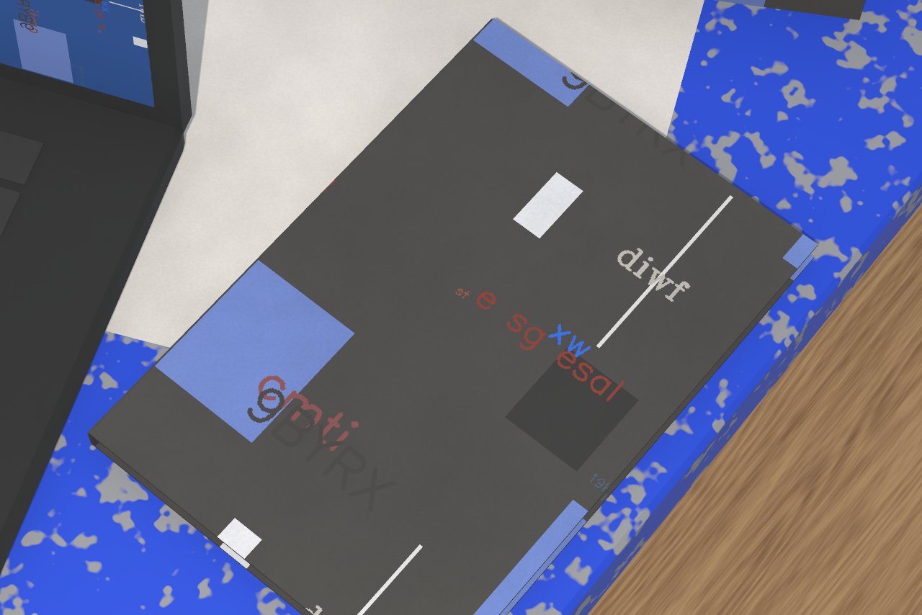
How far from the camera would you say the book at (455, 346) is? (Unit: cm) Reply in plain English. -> The depth is 73.9 cm.
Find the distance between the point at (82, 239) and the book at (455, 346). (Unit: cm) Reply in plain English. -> The distance is about 12.2 cm.
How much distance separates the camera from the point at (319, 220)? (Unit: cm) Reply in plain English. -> It's about 75.8 cm away.
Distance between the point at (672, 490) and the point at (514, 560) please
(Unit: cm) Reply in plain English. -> They're about 5.8 cm apart.
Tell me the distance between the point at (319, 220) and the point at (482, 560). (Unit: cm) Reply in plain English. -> My estimate is 12.5 cm.
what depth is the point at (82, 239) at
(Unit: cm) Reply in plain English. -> It's roughly 75.2 cm from the lens.
